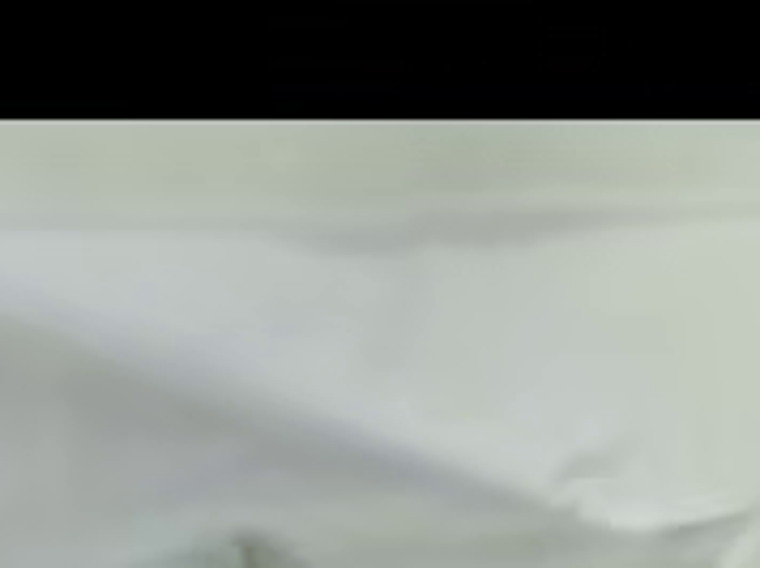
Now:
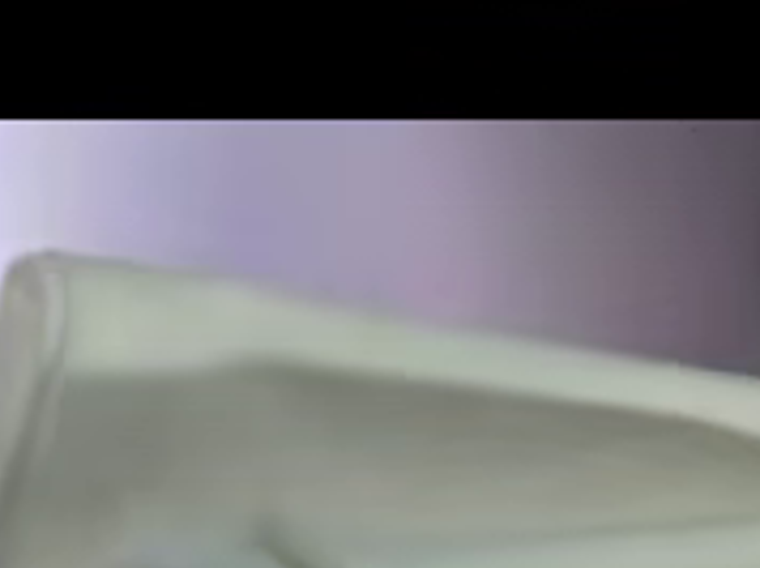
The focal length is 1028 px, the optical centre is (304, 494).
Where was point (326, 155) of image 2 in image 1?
out of view
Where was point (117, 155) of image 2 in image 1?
out of view
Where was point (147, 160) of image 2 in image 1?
out of view
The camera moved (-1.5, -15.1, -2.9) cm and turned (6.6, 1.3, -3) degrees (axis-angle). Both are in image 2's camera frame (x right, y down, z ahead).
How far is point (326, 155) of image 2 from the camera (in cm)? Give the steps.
Match in image 1: out of view, so can't triangulate
Depth by eye ≈ 21.3 cm
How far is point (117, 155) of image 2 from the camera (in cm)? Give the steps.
Match in image 1: out of view, so can't triangulate
Depth by eye ≈ 18.0 cm
